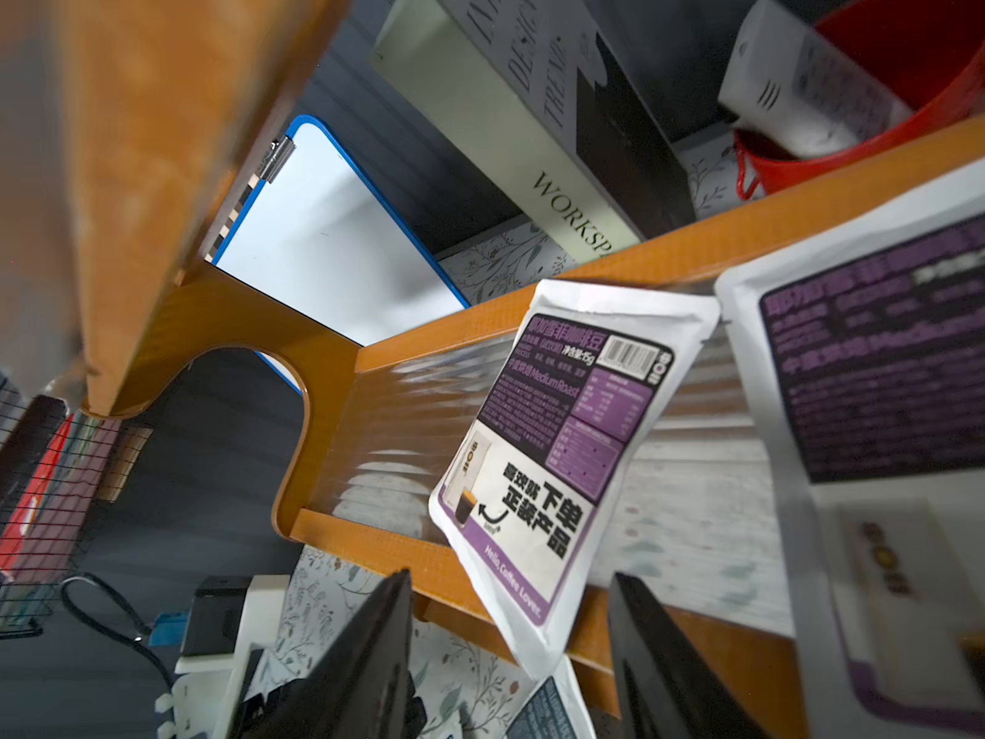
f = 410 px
* **jaw tips to the red bucket located at [928, 47] forward along the gripper's pointing direction (centimeters):** 18
* **the red bucket located at [928, 47] side-to-side offset relative to the gripper (centimeters):** right: 20
* **the red bucket located at [928, 47] vertical alignment error from the tool axis, hand camera (centimeters):** up: 13
